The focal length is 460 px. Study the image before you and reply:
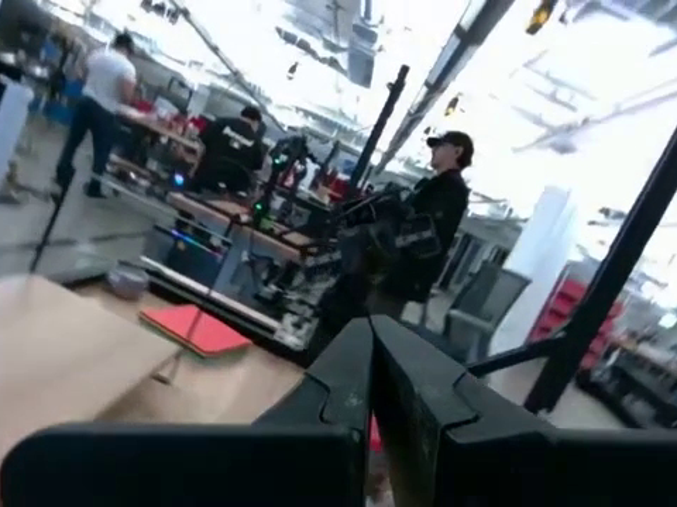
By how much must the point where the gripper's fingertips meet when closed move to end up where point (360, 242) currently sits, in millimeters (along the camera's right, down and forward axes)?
(21, -33, 478)

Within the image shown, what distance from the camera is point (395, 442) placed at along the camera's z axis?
8.0 cm

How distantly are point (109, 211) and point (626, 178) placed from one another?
4.416 m

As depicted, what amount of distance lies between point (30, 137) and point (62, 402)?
400.0cm

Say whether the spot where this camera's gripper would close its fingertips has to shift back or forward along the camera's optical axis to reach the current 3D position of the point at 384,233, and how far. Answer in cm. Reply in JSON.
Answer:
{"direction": "forward", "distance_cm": 48.8}

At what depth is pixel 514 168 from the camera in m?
4.278

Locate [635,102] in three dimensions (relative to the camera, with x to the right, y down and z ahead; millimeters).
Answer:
(2317, -1184, 3634)

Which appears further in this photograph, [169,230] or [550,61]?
[550,61]

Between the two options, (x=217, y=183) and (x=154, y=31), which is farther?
(x=154, y=31)

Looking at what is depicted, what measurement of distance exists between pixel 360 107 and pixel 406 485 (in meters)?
4.719

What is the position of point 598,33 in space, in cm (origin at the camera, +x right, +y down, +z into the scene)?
(177.9, -151.0, 317.8)

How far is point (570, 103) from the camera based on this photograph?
3935mm

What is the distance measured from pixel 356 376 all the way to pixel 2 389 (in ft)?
1.171

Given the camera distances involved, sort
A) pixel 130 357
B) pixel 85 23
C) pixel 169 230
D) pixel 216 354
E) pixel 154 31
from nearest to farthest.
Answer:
pixel 130 357 < pixel 216 354 < pixel 169 230 < pixel 85 23 < pixel 154 31

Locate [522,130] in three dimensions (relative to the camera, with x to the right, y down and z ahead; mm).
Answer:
(1669, -1120, 4210)

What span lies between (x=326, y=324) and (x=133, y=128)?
154.50 inches

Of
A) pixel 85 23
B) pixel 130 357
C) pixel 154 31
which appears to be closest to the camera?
pixel 130 357

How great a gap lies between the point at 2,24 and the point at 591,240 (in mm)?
4998

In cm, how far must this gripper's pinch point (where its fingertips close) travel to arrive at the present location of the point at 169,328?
57.7

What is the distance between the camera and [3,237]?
8.760ft

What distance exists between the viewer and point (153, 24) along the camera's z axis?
4.469 metres

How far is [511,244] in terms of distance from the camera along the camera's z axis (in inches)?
169.65

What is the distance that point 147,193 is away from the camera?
4095 millimetres

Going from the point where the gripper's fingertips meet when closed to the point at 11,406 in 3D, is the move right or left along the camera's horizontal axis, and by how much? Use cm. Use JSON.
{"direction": "left", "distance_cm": 23.5}

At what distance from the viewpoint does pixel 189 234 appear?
2592 millimetres

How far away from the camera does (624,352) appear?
4013mm

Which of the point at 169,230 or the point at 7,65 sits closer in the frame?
the point at 169,230
